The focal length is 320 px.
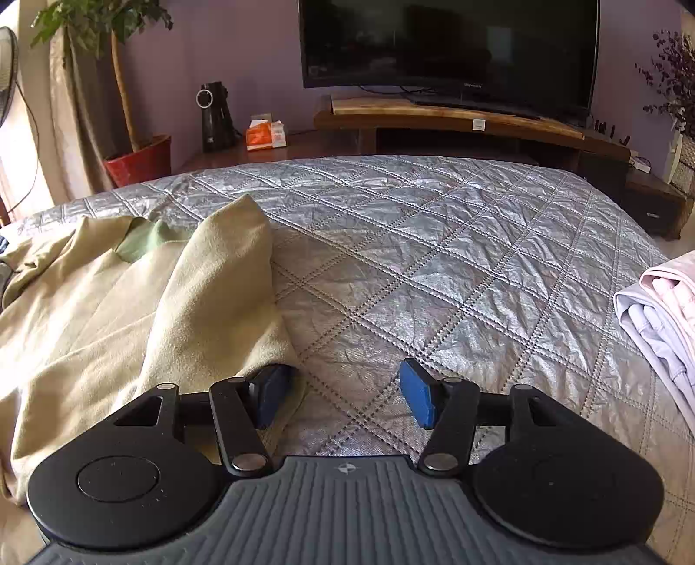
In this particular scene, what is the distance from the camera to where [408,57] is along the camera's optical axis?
0.790 meters

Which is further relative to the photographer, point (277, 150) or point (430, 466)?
point (277, 150)

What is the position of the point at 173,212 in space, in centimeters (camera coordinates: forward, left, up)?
(33.7, 20.5, 9.0)

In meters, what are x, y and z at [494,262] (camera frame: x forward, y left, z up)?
(0.238, -0.117, 0.021)

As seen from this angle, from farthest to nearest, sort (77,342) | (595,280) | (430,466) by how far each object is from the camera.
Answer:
(595,280)
(77,342)
(430,466)

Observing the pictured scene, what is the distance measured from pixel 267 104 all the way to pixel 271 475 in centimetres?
134.2

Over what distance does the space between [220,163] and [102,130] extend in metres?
0.599

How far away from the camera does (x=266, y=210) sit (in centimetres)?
32.1

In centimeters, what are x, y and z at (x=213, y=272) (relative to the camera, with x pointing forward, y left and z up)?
(16.1, 7.0, 0.8)

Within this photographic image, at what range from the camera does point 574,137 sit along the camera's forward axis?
2.557 ft

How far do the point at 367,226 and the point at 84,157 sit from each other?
3.849 ft

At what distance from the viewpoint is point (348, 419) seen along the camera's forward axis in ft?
0.479

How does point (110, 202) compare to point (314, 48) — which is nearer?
point (110, 202)

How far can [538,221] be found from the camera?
0.290m

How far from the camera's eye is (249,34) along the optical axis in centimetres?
92.1

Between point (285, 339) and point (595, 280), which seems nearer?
point (285, 339)

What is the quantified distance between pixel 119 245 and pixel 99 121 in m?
1.070

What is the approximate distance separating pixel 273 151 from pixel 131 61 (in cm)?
86.7

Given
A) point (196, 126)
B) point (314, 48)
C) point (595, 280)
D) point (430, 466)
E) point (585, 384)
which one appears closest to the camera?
point (430, 466)

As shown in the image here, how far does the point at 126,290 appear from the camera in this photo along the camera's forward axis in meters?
0.218

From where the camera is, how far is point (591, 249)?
25.3 cm

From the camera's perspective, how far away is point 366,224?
0.287 metres

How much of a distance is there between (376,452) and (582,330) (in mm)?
162
